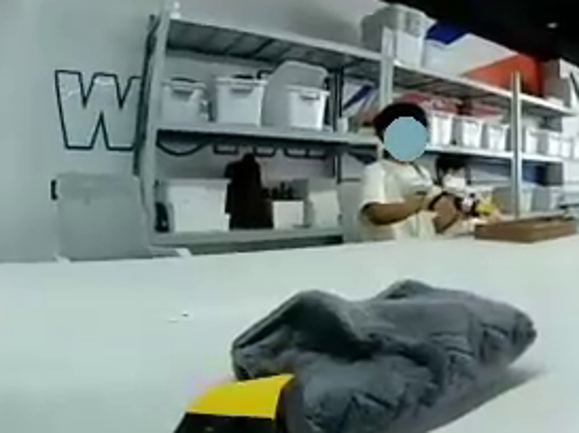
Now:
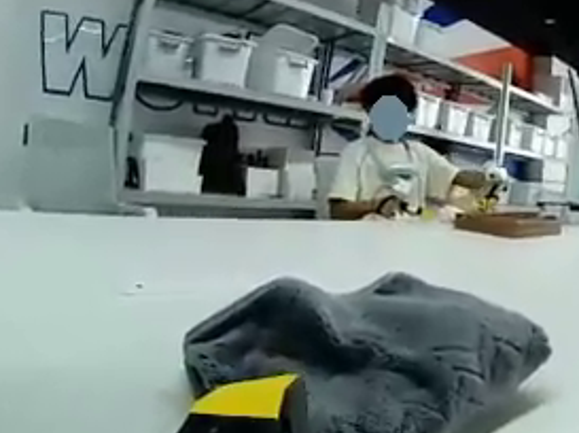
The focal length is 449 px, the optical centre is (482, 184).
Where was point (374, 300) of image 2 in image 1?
[385, 303]
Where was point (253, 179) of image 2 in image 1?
[279, 212]
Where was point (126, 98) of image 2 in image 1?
[147, 147]
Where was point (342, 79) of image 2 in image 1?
[355, 106]
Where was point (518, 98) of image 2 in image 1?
[530, 105]
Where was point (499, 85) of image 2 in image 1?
[509, 95]
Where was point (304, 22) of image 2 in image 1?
[311, 55]
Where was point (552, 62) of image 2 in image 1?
[560, 65]
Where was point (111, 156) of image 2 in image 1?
[139, 203]
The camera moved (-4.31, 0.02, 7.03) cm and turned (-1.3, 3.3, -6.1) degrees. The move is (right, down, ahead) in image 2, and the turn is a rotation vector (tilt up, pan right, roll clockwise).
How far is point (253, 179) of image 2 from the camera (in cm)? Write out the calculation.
In image 1: (279, 212)
Lens distortion: too large to triangulate
Depth by eye: about 240.4 cm
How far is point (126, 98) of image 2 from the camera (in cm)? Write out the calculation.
In image 1: (147, 147)
Lens distortion: too large to triangulate
Depth by eye: about 176.4 cm
